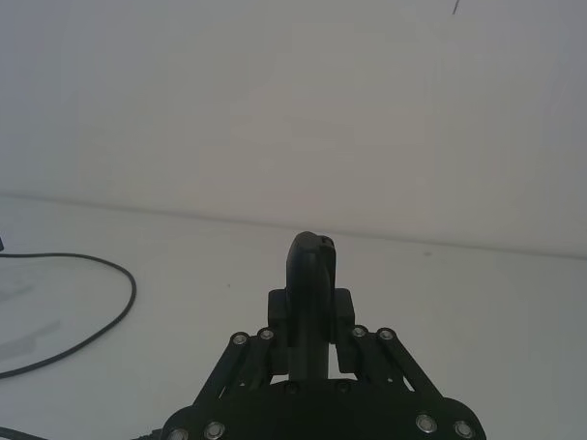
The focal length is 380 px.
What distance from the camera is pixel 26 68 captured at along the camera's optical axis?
58.7 cm

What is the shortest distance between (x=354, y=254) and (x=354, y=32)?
28.6 centimetres

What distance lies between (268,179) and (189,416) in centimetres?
49.5

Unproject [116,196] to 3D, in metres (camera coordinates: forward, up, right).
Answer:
(0.661, 0.041, -0.309)

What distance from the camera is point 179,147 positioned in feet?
1.93

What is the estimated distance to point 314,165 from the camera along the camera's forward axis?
55.7 cm

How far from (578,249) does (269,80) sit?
1.591 ft

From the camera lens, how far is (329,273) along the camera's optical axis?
155 mm

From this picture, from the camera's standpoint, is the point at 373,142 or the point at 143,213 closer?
the point at 373,142

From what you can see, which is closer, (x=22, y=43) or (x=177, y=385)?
(x=177, y=385)

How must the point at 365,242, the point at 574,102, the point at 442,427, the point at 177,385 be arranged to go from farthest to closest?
the point at 365,242
the point at 574,102
the point at 177,385
the point at 442,427

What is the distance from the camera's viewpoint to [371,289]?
18.44 inches

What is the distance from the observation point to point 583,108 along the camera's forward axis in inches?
17.47

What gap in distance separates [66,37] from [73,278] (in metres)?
0.35

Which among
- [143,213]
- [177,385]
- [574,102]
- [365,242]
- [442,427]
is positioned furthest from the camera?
[143,213]

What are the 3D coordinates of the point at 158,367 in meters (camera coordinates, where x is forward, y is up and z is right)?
(0.367, -0.144, -0.132)

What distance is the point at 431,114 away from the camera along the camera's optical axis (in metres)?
0.49

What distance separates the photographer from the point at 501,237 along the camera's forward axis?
1.771 ft

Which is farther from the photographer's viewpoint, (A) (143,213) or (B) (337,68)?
(A) (143,213)

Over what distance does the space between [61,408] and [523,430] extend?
39.5 centimetres

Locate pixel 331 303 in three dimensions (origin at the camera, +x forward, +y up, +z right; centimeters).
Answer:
(15.7, -3.4, 1.6)

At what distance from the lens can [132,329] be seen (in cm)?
41.0

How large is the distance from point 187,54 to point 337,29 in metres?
0.21
